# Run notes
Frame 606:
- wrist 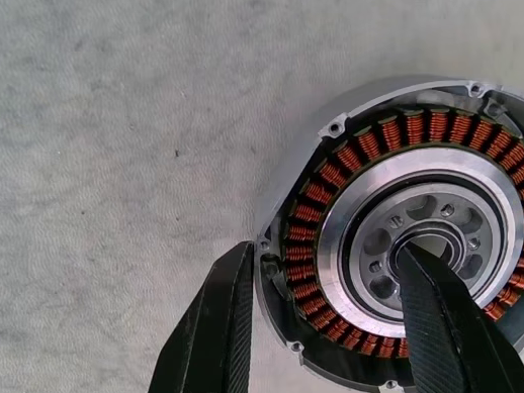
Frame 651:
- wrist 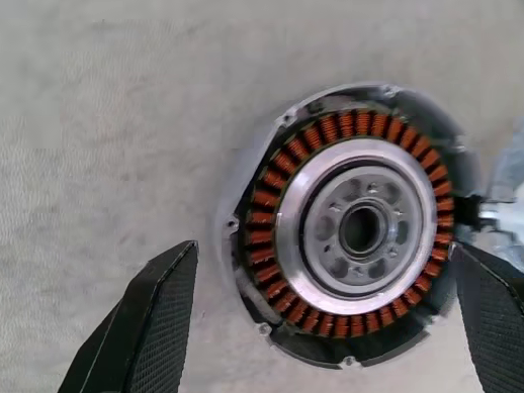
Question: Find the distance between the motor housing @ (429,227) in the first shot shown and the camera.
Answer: 4.1 inches

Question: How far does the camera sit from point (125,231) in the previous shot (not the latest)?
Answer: 4.7 inches

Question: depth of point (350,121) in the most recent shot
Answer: 5.1 inches

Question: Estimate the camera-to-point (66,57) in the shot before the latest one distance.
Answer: 4.1 inches

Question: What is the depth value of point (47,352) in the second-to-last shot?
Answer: 4.9 inches

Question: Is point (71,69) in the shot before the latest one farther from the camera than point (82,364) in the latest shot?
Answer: Yes

